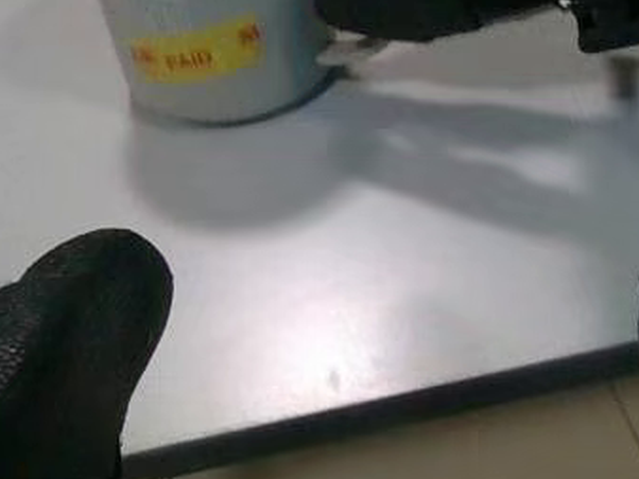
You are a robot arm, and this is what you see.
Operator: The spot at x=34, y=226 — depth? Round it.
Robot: 23 cm.
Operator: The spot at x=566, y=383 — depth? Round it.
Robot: 19 cm.
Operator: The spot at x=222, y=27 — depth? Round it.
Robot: 22 cm.
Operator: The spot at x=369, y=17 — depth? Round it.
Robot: 21 cm.
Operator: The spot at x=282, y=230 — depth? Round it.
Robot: 22 cm.
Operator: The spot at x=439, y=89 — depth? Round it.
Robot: 25 cm.
